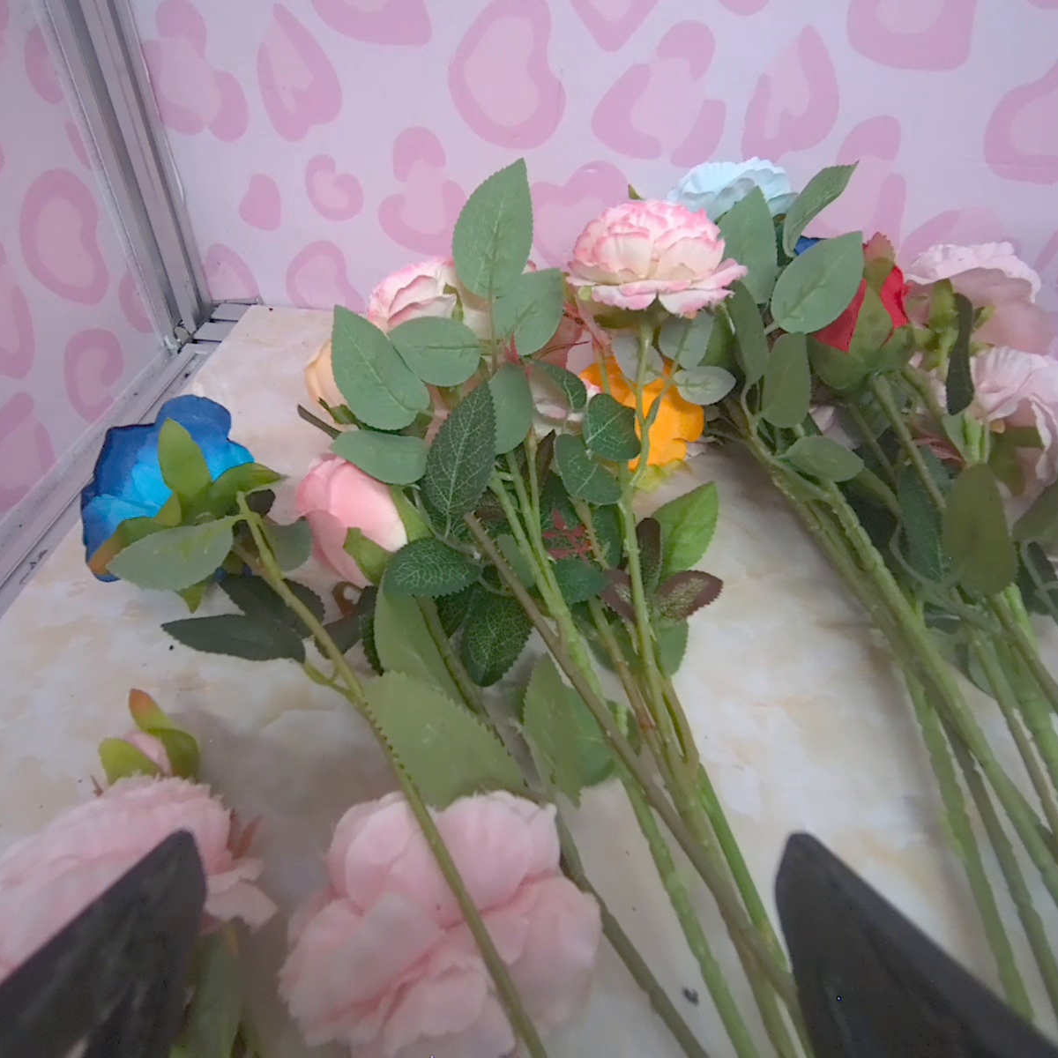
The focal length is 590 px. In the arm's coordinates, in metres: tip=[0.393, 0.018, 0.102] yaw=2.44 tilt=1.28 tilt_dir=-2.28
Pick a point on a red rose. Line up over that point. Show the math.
Red rose: at (838, 336)
Going straight down, the gripper lands at: (471, 975)
Error right in the picture ≈ 0.164 m
Error up in the picture ≈ 0.216 m
Picture right, in the arm's axes = (cos(yaw), sin(yaw)) = (cos(2.44), sin(2.44)) = (-0.764, 0.645)
Picture up, in the arm's axes = (-sin(yaw), cos(yaw)) = (-0.645, -0.764)
Move = error right × picture right + error up × picture up = 0.164 × (-0.764, 0.645) + 0.216 × (-0.645, -0.764) = (-0.265, -0.059) m
Goal = tip + move = (0.393, 0.018) + (-0.265, -0.059) = (0.128, -0.041) m
Distance to move = √((-0.265)² + (-0.059)²) = 0.271 m
Lined up before the move (within 0.02 m)? 0.271 ≥ 0.02, so no
